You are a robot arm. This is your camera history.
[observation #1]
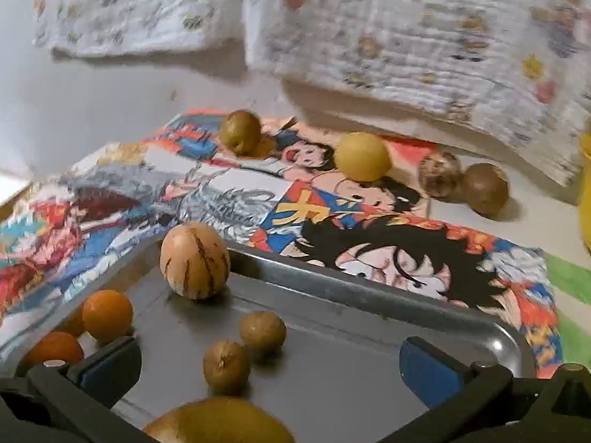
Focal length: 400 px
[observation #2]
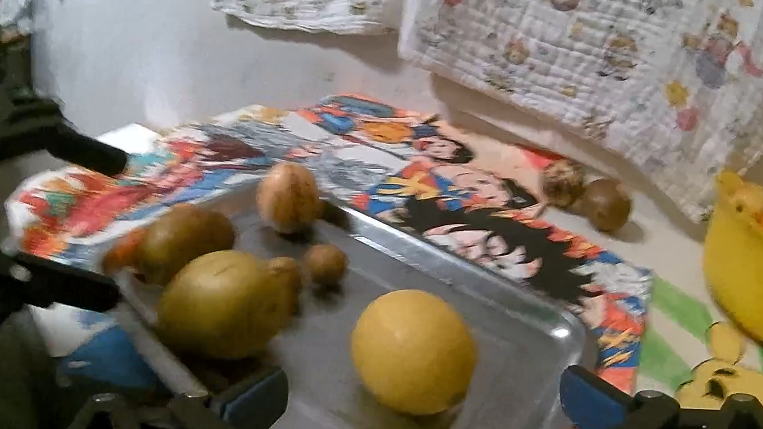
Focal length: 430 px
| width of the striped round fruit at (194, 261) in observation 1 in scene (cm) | 4.8 |
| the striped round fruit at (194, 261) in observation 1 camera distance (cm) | 26.2 |
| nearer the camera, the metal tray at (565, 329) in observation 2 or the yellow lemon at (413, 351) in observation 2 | yellow lemon |
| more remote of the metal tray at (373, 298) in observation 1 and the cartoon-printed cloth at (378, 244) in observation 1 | cartoon-printed cloth |
